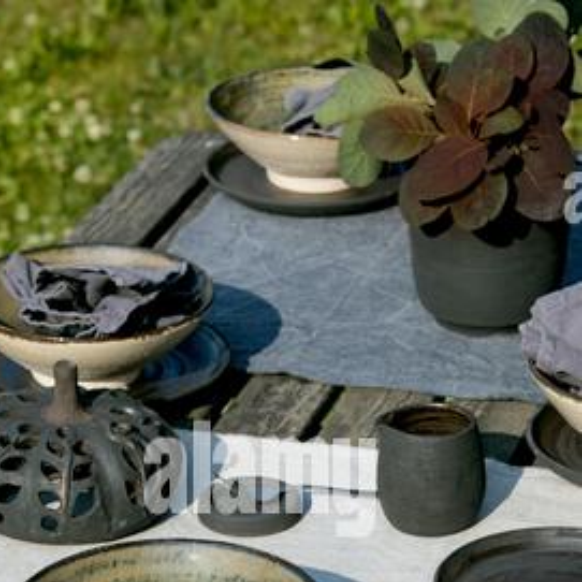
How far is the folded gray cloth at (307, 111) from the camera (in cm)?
332.2
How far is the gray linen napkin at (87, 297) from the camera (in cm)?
271.7
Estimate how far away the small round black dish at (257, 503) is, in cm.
244.5
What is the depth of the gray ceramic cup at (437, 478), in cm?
238.7
